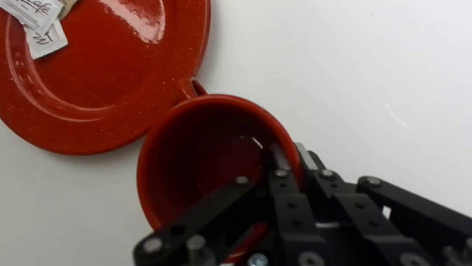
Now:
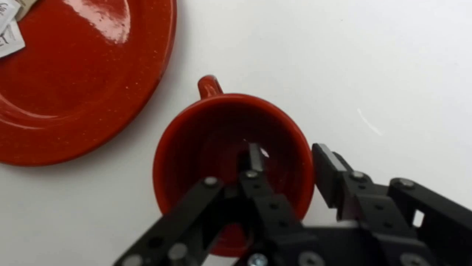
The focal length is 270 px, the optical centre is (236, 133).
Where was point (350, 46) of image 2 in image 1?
[380, 41]
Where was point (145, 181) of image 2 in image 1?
hidden
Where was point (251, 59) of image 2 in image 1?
[281, 55]
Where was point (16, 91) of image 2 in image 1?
[61, 86]
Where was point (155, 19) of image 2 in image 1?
[190, 17]
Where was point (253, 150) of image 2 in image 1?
moved
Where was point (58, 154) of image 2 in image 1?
[102, 144]
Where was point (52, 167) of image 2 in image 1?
[96, 156]
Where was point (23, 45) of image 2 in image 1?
[66, 42]
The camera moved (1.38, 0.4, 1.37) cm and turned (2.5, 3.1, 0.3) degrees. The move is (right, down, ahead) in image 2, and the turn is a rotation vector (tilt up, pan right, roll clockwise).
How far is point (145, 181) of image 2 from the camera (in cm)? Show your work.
Same point in image 1: hidden, so can't triangulate
Depth ~ 23.8 cm
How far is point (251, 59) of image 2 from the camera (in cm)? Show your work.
Same point in image 1: (281, 55)
Lens distortion: small
With the camera's turn undone = (281, 55) rotated by (-2.5, -3.1, -0.3) degrees = (265, 68)
Disparity in x = 265 - 251 = 14 px
Pixels from centre = 265 - 236 = 29 px
Depth = (focal length * move right - pixels from centre * move ahead) / disparity = (270 * 1.38 - 29 * 1.37) / 14 = (372.6 - 39.73) / 14 = 332.87 / 14 = 23.8 cm
